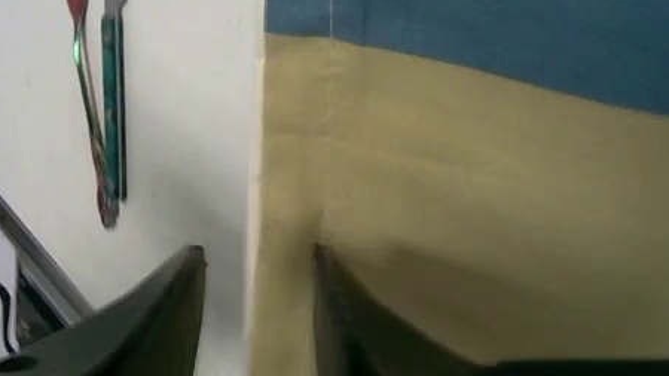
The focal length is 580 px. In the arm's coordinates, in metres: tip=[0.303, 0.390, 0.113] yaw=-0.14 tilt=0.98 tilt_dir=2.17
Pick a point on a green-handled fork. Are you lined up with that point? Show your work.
Green-handled fork: at (82, 82)
Spot straight below the gripper: (422, 207)
Gap right in the picture: about -0.264 m
Gap up in the picture: about 0.034 m
Picture right, in the arm's axes = (cos(yaw), sin(yaw)) = (cos(-0.14), sin(-0.14)) = (0.990, -0.140)
Picture up, in the arm's axes = (-sin(yaw), cos(yaw)) = (0.140, 0.990)
Move = gap right * picture right + gap up * picture up = -0.264 * (0.990, -0.140) + 0.034 * (0.140, 0.990) = (-0.257, 0.071) m
Target = tip + move = (0.303, 0.390) + (-0.257, 0.071) = (0.046, 0.461) m
Distance to move = sqrt((-0.257)^2 + 0.071^2) = 0.267 m
Lined up (within 0.02 m)? 0.267 >= 0.02, so no
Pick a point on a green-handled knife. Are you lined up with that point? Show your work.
Green-handled knife: at (115, 113)
Spot straight below the gripper: (422, 207)
Gap right in the picture: about -0.222 m
Gap up in the picture: about 0.016 m
Picture right, in the arm's axes = (cos(yaw), sin(yaw)) = (cos(-0.14), sin(-0.14)) = (0.990, -0.140)
Picture up, in the arm's axes = (-sin(yaw), cos(yaw)) = (0.140, 0.990)
Move = gap right * picture right + gap up * picture up = -0.222 * (0.990, -0.140) + 0.016 * (0.140, 0.990) = (-0.218, 0.047) m
Target = tip + move = (0.303, 0.390) + (-0.218, 0.047) = (0.085, 0.437) m
Distance to move = sqrt((-0.218)^2 + 0.047^2) = 0.223 m
Lined up (within 0.02 m)? 0.223 >= 0.02, so no
